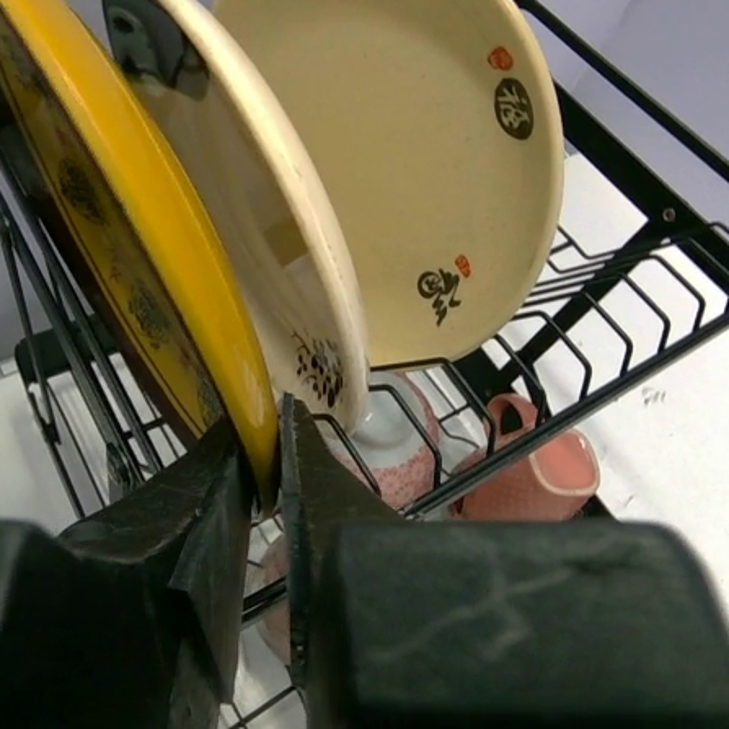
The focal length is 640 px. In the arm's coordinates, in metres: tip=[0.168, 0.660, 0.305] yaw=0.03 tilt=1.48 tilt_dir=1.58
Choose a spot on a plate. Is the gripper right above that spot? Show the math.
Plate: at (402, 61)
Spot straight below the gripper: (202, 630)
Gap right in the picture ≈ 0.036 m
Gap up in the picture ≈ 0.115 m
Picture right, in the arm's axes = (cos(yaw), sin(yaw)) = (cos(0.03), sin(0.03)) = (1.000, 0.030)
Picture up, in the arm's axes = (-sin(yaw), cos(yaw)) = (-0.030, 1.000)
Move = gap right × picture right + gap up × picture up = 0.036 × (1.000, 0.030) + 0.115 × (-0.030, 1.000) = (0.033, 0.116) m
Target = tip + move = (0.168, 0.660) + (0.033, 0.116) = (0.201, 0.776) m
Distance to move = √(0.033² + 0.116²) = 0.121 m
Lined up (within 0.02 m)? 0.121 ≥ 0.02, so no
